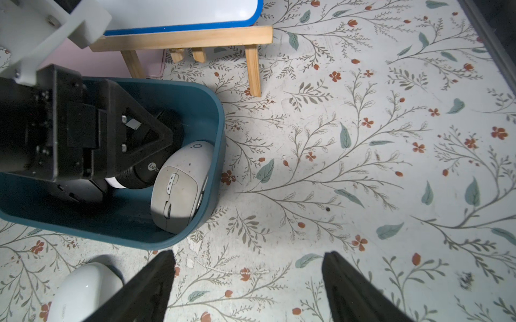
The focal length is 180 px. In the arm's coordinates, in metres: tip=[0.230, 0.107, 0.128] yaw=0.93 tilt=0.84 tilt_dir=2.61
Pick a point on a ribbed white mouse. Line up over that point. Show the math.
Ribbed white mouse: pixel (180, 185)
Where the gripper would land: (263, 246)
Offset right in the picture ≈ -0.086 m
Offset up in the picture ≈ 0.057 m
Picture right, in the arm's axes = (cos(yaw), sin(yaw)) = (cos(0.93), sin(0.93)) = (0.598, 0.802)
Picture up, in the arm's axes = (-sin(yaw), cos(yaw)) = (-0.802, 0.598)
Move = offset right × picture right + offset up × picture up = -0.086 × (0.598, 0.802) + 0.057 × (-0.802, 0.598) = (-0.097, -0.035) m
Target = tip + move = (0.230, 0.107) + (-0.097, -0.035) = (0.133, 0.072) m
Distance to move = √((-0.097)² + (-0.035)²) = 0.103 m
Lined up to begin with (within 0.02 m)? 0.103 ≥ 0.02, so no
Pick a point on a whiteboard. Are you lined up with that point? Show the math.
Whiteboard: pixel (138, 16)
Where the gripper would land: (263, 246)
Offset right in the picture ≈ -0.131 m
Offset up in the picture ≈ 0.223 m
Picture right, in the arm's axes = (cos(yaw), sin(yaw)) = (cos(0.93), sin(0.93)) = (0.598, 0.802)
Picture up, in the arm's axes = (-sin(yaw), cos(yaw)) = (-0.802, 0.598)
Move = offset right × picture right + offset up × picture up = -0.131 × (0.598, 0.802) + 0.223 × (-0.802, 0.598) = (-0.257, 0.028) m
Target = tip + move = (0.230, 0.107) + (-0.257, 0.028) = (-0.027, 0.135) m
Distance to move = √((-0.257)² + 0.028²) = 0.259 m
Lined up (within 0.02 m)? 0.259 ≥ 0.02, so no
